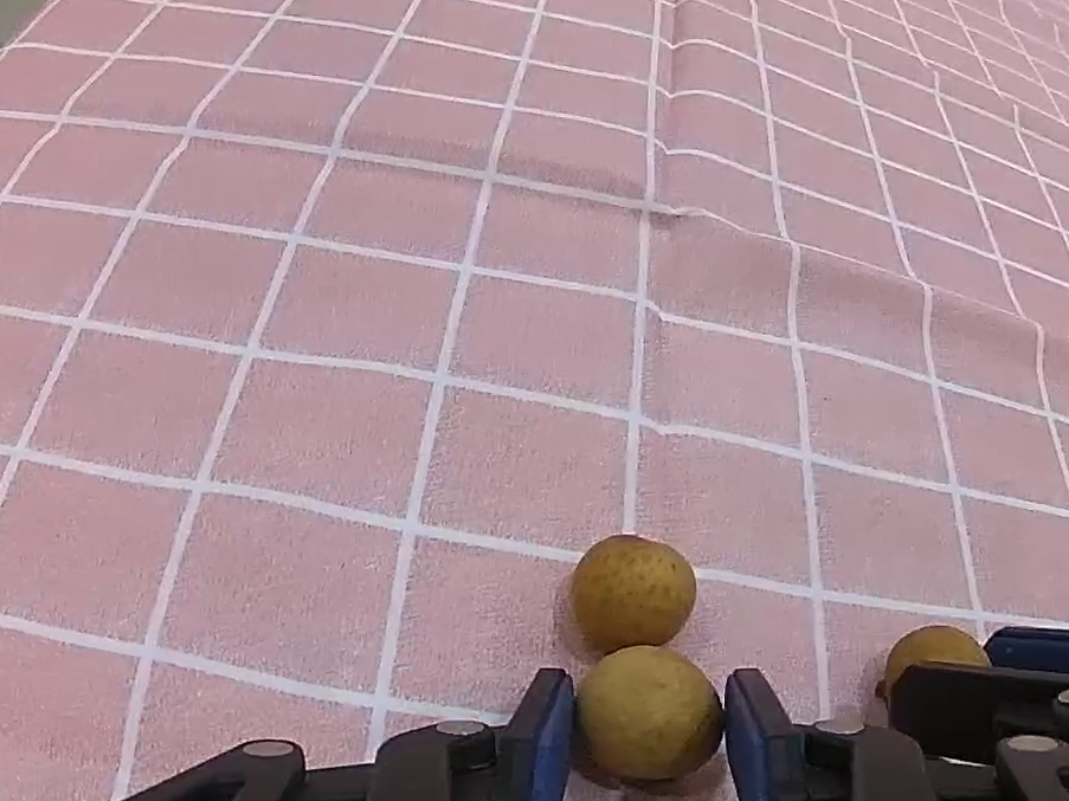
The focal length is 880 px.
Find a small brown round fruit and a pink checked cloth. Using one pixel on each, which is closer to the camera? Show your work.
Small brown round fruit: at (631, 587), depth ≈ 16.7 cm
Pink checked cloth: at (546, 154), depth ≈ 25.8 cm
Depths: 16.7 < 25.8
Answer: small brown round fruit
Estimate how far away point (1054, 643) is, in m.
0.174
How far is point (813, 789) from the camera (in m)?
0.105
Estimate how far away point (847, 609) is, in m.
0.204
